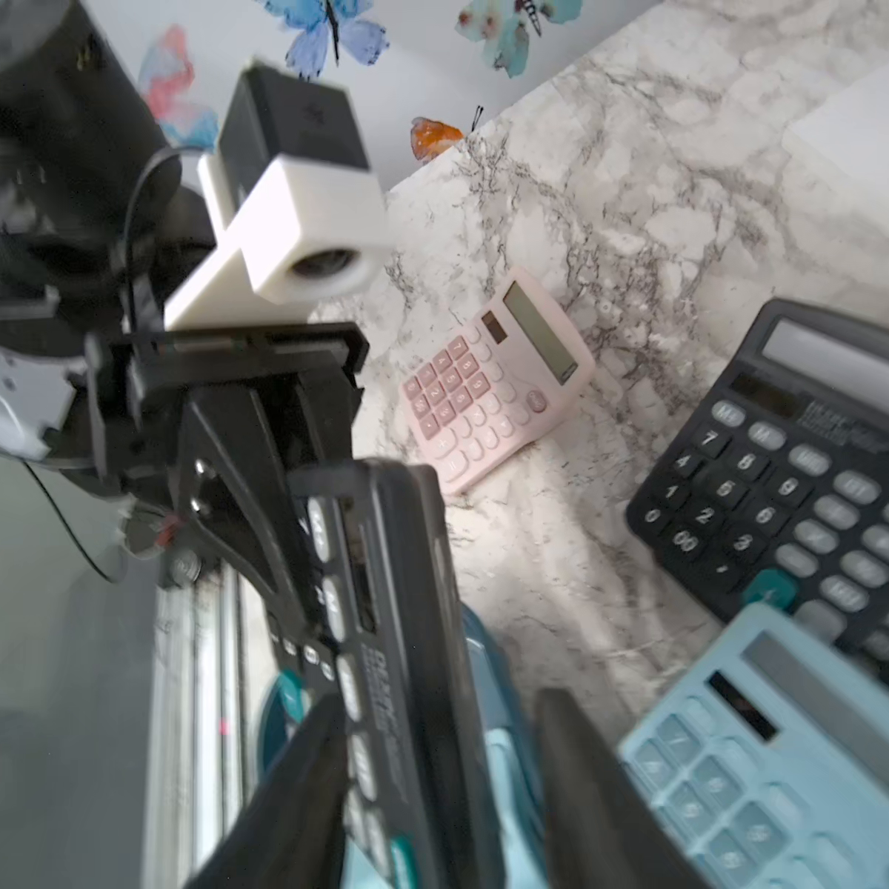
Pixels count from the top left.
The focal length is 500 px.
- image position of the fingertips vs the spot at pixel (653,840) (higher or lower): Higher.
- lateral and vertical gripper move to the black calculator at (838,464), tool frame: 19.6 centimetres to the right, 2.9 centimetres down.
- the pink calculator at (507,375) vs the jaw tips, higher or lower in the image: Higher.
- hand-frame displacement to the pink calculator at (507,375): 5.6 centimetres to the right, 3.9 centimetres down, 29.8 centimetres forward.
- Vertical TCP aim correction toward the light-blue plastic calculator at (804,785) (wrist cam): Down.
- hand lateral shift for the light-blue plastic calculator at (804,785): 16.6 centimetres to the right.
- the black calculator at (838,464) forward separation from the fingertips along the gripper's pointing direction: 15.0 centimetres.
